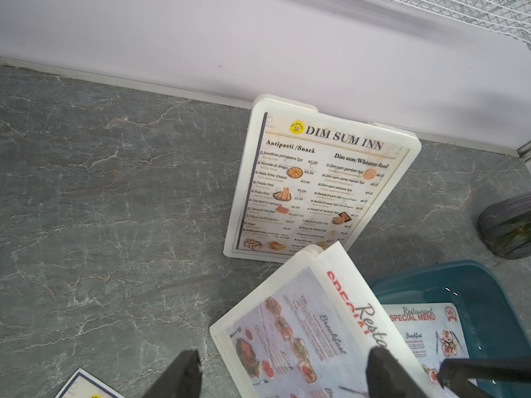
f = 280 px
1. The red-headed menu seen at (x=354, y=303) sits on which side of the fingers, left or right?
Right.
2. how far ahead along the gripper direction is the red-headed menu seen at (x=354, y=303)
Approx. 66mm.
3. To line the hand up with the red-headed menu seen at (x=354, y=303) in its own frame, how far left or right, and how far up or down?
Right by 47mm / down by 38mm.
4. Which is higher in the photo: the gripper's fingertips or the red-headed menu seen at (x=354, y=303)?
The red-headed menu seen at (x=354, y=303).
